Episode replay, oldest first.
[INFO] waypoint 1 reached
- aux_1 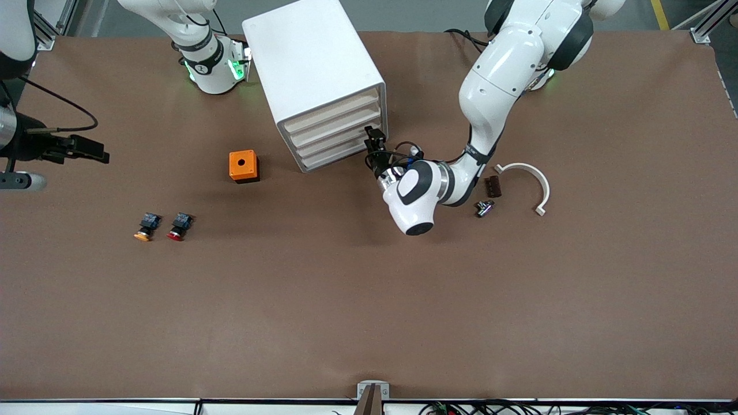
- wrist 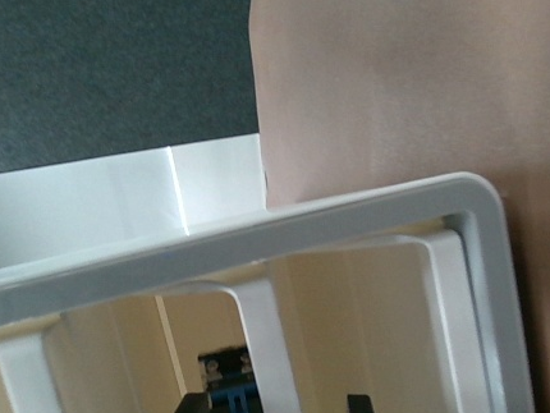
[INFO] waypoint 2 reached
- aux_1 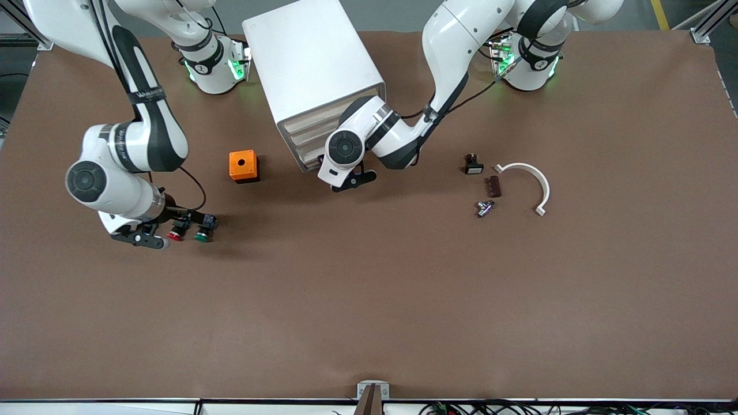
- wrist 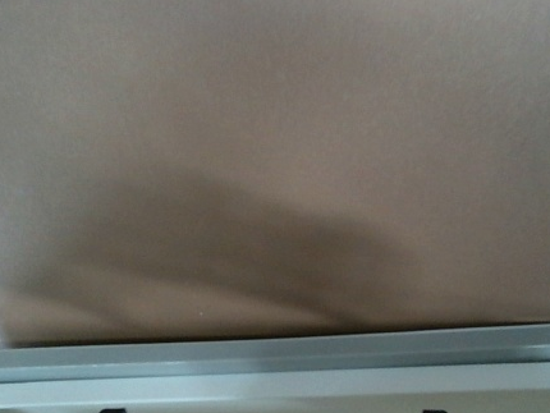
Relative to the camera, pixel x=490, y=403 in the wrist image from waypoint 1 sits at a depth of 16.8 centimeters.
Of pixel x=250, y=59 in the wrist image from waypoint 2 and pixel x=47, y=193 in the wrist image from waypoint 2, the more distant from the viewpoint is pixel x=47, y=193 in the wrist image from waypoint 2.
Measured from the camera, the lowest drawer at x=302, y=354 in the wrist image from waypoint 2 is 19.1 centimeters away.
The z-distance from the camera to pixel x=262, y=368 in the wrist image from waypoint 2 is 19.3 centimeters.
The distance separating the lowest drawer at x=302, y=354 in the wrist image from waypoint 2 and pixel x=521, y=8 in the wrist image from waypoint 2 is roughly 13.7 centimeters.
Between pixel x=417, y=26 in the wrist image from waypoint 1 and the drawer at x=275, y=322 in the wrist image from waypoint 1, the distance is 14.2 centimeters.
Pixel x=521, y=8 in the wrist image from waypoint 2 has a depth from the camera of 13.4 centimeters.
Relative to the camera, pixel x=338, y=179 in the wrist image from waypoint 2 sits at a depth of 16.7 centimeters.
